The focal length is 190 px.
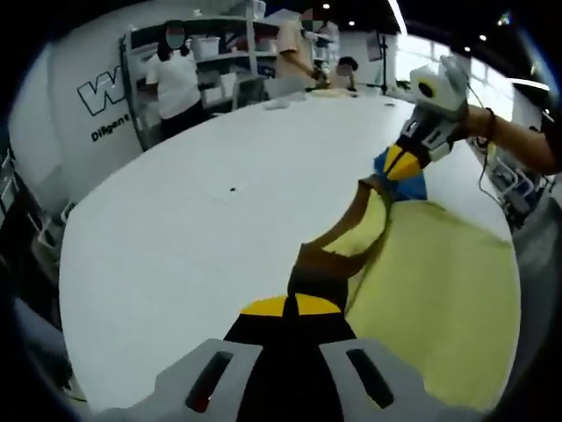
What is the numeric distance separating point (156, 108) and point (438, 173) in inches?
82.96

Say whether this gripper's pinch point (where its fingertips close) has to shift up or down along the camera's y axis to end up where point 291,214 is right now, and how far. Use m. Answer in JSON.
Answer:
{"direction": "up", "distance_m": 0.045}

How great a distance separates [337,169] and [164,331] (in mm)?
384

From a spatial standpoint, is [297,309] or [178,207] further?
[178,207]

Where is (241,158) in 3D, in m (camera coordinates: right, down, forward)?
(-0.102, -0.121, 0.414)

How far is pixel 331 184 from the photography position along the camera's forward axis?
0.316 meters

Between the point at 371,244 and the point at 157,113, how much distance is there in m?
1.985

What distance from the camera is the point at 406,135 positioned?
0.199 m

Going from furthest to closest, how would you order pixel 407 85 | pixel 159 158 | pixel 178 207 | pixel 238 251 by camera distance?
1. pixel 407 85
2. pixel 159 158
3. pixel 178 207
4. pixel 238 251

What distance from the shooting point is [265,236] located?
24.0 cm

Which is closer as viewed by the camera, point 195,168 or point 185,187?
point 185,187

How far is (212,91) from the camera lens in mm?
1755

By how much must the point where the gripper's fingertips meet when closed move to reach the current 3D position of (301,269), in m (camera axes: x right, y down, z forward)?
(0.015, -0.006, 0.011)

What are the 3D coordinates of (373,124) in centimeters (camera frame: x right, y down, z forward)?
(33.6, -32.6, 59.5)

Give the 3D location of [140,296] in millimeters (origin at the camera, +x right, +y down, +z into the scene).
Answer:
(-190, 113, 172)

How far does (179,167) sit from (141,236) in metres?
0.232

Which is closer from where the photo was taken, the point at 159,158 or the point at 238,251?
the point at 238,251

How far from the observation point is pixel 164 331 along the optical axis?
0.468 feet

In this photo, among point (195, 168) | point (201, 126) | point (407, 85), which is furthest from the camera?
point (407, 85)

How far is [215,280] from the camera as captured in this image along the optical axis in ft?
0.640

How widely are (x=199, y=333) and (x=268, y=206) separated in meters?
0.201

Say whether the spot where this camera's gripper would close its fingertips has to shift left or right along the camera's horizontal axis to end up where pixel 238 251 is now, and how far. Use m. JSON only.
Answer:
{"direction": "left", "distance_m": 0.056}

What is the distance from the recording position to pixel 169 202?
0.313 metres

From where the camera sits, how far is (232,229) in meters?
0.253

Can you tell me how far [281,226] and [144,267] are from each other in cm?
21.4

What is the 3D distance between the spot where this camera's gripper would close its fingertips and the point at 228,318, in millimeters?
89

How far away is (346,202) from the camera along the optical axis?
278 millimetres
